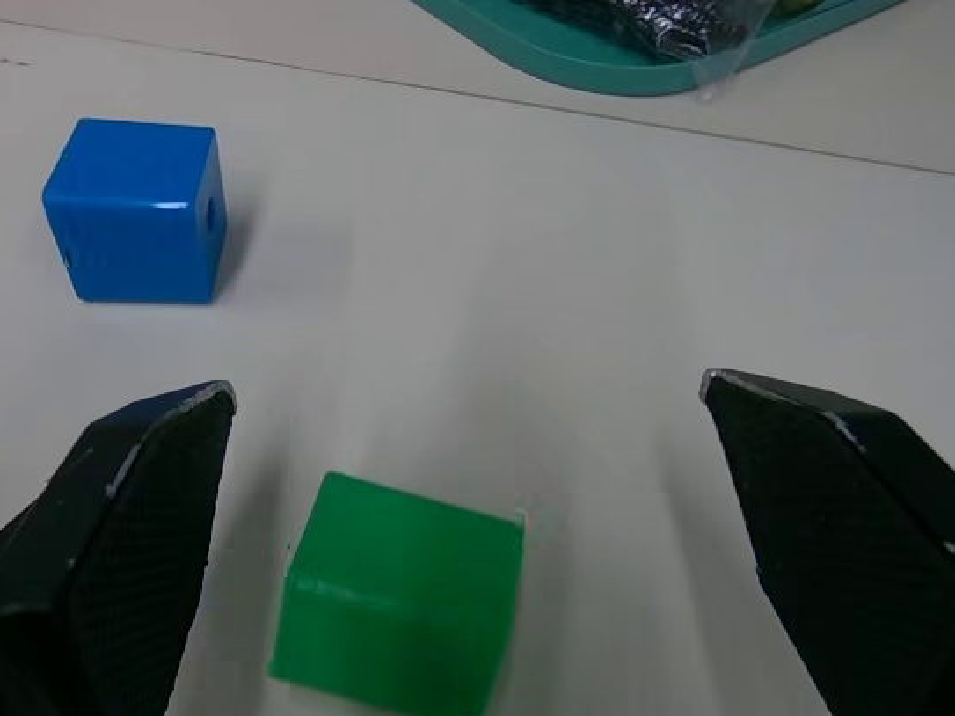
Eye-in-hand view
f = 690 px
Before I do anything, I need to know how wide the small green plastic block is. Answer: 0.029 metres
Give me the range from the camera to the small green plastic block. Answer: 0.090 metres
